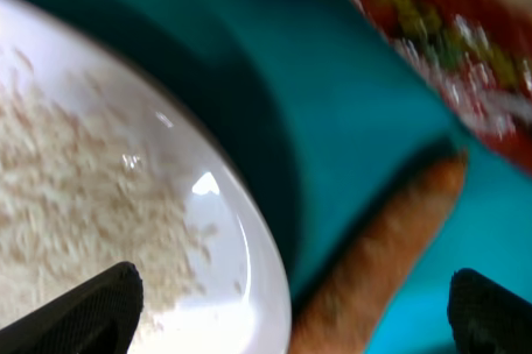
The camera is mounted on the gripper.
Prompt: Left of the end effector or right of it, where's the carrot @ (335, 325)?
Response: right

